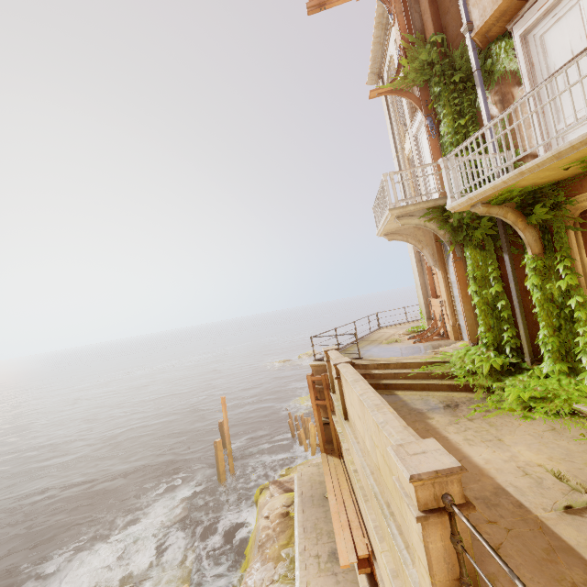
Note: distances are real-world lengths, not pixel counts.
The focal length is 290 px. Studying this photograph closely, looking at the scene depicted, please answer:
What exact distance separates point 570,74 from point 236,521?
21806mm

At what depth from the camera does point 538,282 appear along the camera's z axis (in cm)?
650

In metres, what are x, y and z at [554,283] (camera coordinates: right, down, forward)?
(5.56, -0.21, 6.25)

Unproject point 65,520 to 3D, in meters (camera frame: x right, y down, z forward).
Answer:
(-15.05, 14.99, 19.38)

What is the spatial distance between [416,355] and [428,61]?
9.05 m

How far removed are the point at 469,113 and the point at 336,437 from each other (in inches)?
436

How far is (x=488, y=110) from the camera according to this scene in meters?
7.38

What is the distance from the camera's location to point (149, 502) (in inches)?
776

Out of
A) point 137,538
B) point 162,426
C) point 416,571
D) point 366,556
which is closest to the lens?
point 416,571

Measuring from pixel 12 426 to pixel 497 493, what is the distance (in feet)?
225

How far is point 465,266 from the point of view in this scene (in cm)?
868

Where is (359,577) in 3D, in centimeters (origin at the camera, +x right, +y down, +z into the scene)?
(172, 742, 768)

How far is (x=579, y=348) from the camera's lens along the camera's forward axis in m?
5.92

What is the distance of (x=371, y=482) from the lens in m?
5.16

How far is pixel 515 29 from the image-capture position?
6379 mm

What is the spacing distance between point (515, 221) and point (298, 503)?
11.7 metres

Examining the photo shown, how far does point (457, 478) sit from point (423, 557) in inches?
34.9

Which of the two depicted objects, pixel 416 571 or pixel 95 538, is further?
pixel 95 538

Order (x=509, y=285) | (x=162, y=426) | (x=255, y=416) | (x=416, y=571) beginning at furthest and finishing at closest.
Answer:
(x=162, y=426) > (x=255, y=416) > (x=509, y=285) > (x=416, y=571)

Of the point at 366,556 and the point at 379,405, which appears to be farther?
the point at 366,556

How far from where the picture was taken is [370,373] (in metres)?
9.38

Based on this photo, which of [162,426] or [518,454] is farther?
[162,426]

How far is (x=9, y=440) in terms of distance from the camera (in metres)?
40.0
